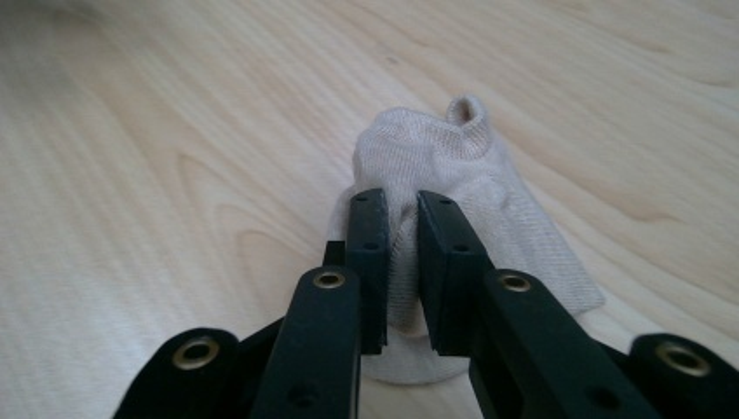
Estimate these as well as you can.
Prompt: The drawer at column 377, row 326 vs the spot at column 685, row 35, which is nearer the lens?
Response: not found

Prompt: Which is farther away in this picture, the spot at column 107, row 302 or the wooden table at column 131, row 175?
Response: the wooden table at column 131, row 175

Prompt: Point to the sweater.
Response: no sweater in view

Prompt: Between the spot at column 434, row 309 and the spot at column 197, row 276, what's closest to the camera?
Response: the spot at column 434, row 309

